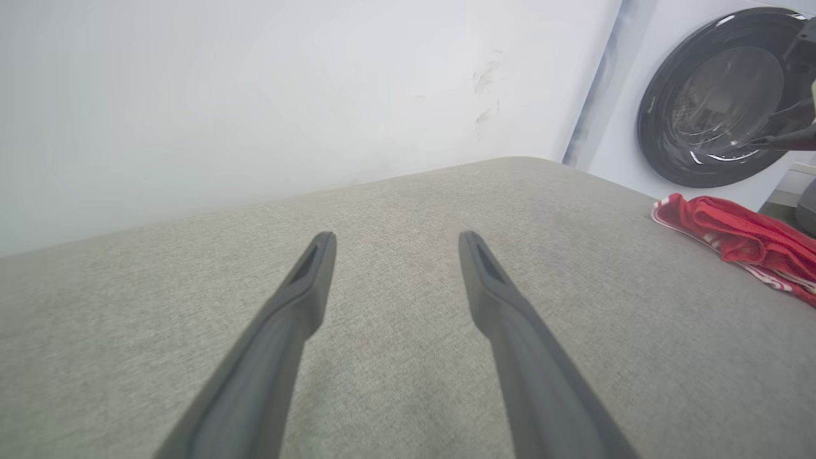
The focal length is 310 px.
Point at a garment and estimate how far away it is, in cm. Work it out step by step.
Pixel: (739, 236)
Edge pixels: (731, 262), (757, 213)
Apparent size = √((757 - 731)² + (262 - 213)²) = 55 px
Physical size ≈ 5.6 cm
Distance = focal length × physical size / apparent size = 310 × 5.6 / 55 = 31.6 cm
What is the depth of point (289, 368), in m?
0.071
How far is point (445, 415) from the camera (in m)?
0.147
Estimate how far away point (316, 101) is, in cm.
49.3
